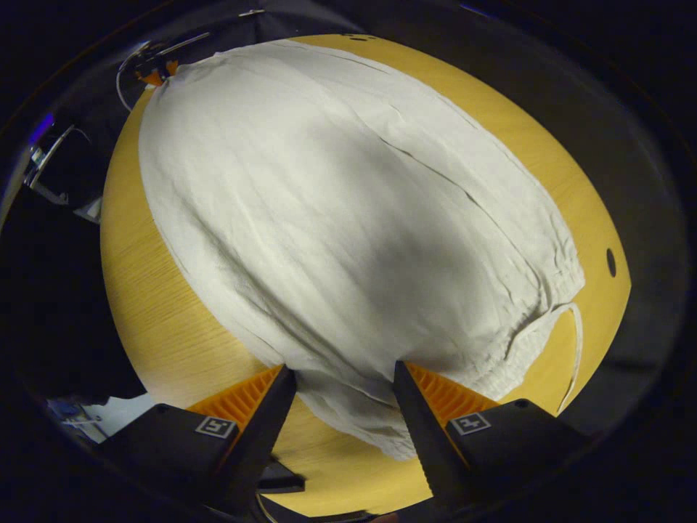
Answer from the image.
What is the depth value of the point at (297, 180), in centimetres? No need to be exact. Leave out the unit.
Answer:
15
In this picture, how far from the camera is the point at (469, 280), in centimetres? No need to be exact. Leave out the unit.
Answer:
15
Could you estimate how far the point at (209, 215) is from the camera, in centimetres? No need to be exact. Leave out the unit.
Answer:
14
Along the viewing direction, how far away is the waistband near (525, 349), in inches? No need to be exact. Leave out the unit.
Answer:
6
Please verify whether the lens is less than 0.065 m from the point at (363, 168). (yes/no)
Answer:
No
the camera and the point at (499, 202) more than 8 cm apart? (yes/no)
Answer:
Yes
